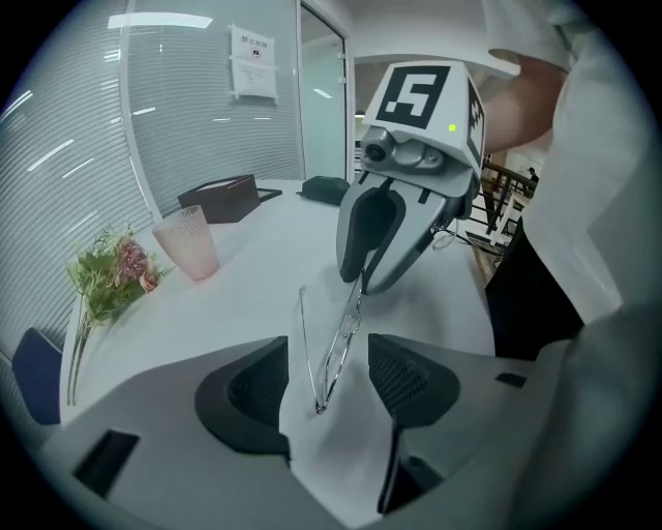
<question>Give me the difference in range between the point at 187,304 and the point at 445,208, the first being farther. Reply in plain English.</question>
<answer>Relative to the camera, the point at 187,304 is deeper than the point at 445,208 by 3.0 inches.</answer>
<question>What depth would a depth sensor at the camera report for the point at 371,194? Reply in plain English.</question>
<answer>The z-distance from the camera to the point at 371,194 is 5.1 inches.</answer>
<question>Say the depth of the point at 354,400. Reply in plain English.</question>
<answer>The camera sees the point at 354,400 at a depth of 3.9 inches.</answer>
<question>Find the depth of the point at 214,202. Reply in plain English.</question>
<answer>The photo places the point at 214,202 at a depth of 12.8 inches.</answer>
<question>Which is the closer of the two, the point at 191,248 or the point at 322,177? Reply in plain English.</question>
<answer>Out of the point at 191,248 and the point at 322,177, closest to the camera is the point at 191,248.</answer>
